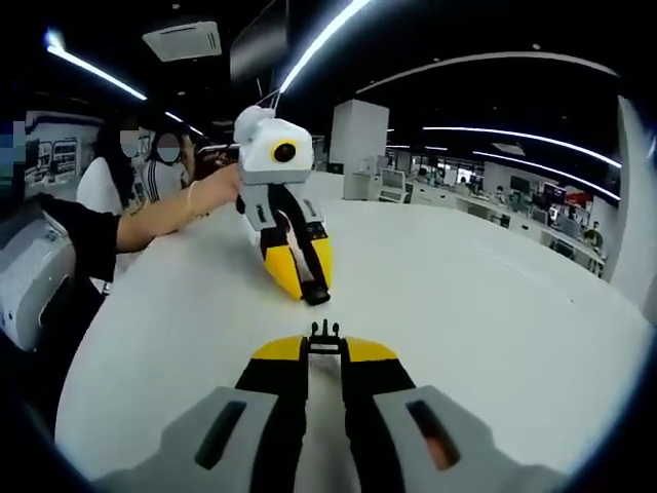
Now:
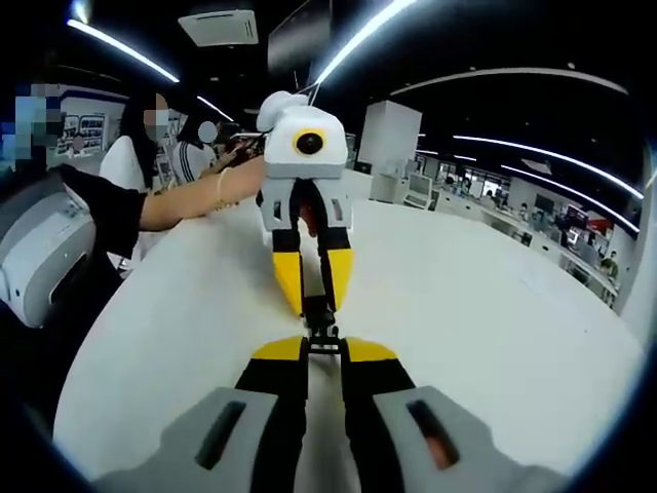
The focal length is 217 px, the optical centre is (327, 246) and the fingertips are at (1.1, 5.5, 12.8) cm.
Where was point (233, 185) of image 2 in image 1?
[205, 197]
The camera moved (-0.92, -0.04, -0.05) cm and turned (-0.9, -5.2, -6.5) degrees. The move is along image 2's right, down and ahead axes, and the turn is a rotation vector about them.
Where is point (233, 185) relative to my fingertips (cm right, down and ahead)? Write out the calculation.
Match in image 1: (205, 197)
Lens distortion: too large to triangulate
Depth ≈ 28.8 cm
Right of the camera ≈ -13.8 cm
Down from the camera ≈ -9.0 cm
Offset = (right, down, depth) - fingertips = (-13.8, -9.0, 28.8) - (1.1, 5.5, 12.8) = (-14.9, -14.5, 16.0) cm
Between the fingers? no
